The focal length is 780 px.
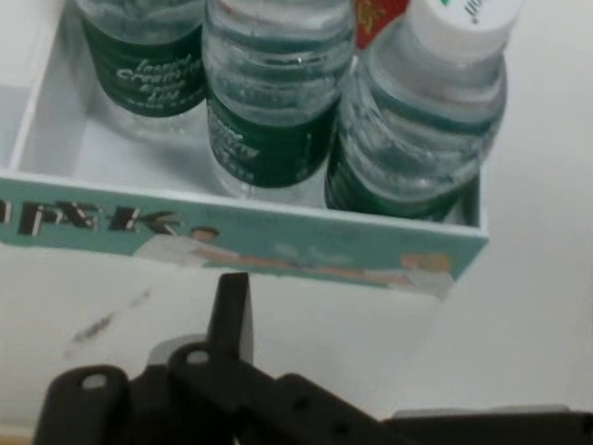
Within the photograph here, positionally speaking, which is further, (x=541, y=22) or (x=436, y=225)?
(x=541, y=22)

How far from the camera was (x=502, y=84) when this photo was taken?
266 millimetres

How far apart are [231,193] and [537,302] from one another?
0.16m

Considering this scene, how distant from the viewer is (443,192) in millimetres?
300

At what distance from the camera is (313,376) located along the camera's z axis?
37.7 centimetres

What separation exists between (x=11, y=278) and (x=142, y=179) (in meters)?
0.08

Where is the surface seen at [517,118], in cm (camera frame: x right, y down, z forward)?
(12.3, -5.8, 43.7)

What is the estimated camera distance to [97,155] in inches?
15.73

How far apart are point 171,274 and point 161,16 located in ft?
0.44

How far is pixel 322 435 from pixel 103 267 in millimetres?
291

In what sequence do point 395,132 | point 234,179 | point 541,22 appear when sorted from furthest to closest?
point 541,22 → point 234,179 → point 395,132

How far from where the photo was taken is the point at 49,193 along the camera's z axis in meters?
0.32

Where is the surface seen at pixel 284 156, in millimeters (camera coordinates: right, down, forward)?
(-5, -28, 336)

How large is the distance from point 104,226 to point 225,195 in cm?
7.2

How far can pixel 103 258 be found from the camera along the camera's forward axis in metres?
0.38

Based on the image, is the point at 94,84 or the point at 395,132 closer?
the point at 395,132

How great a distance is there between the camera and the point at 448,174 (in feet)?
0.94

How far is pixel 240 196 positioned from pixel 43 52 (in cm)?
11.0

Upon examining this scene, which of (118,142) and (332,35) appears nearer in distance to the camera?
(332,35)

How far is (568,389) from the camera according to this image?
38.6 centimetres

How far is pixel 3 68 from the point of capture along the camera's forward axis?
0.33 m

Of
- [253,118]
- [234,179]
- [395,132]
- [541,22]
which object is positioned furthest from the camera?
[541,22]

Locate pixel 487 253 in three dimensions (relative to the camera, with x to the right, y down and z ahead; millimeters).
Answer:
(98, 16, 407)
